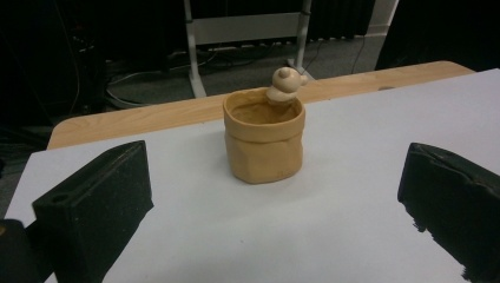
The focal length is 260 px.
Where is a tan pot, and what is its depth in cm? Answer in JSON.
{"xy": [264, 142], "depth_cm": 22.9}
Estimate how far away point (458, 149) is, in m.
0.321
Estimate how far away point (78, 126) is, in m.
0.369
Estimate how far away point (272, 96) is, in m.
0.254
